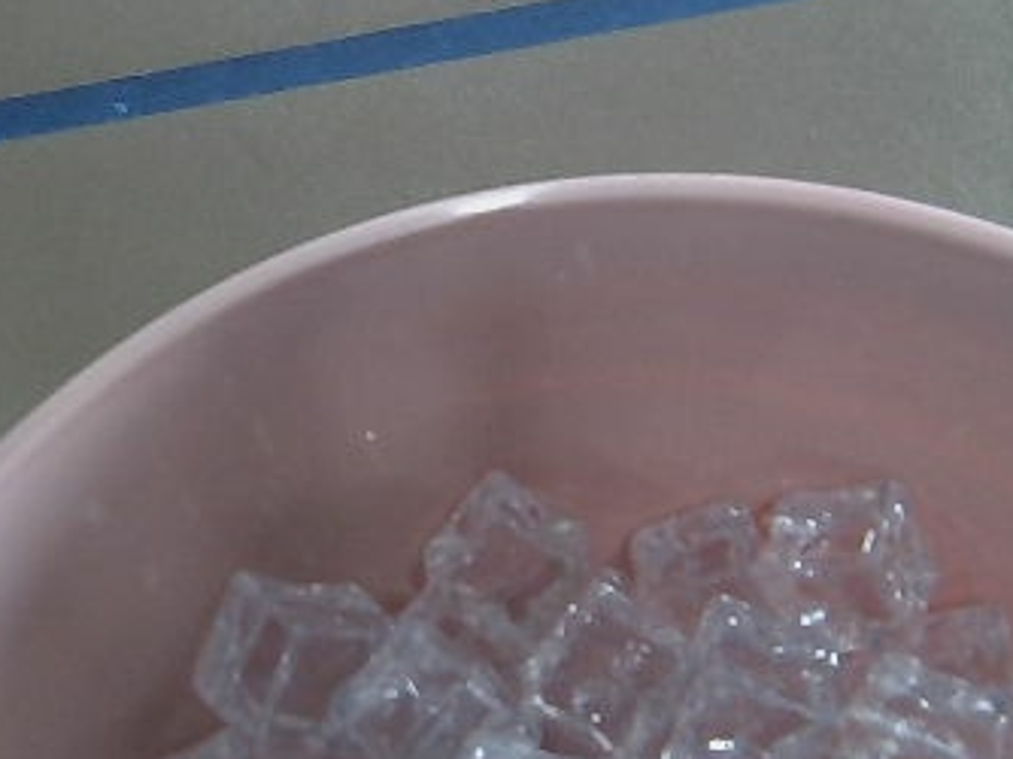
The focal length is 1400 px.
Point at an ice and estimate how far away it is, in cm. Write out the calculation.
Position in the image: (280, 651)
Endpoints: (245, 732), (320, 583)
Size in pixels = √((320 - 245)² + (732 - 583)²) = 167 px
Real size ≈ 2.5 cm
Distance = focal length · real size / size in pixels = 1400 · 2.5 / 167 = 21.0 cm
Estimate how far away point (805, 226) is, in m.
0.168
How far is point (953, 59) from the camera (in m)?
0.281
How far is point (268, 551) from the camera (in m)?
0.205
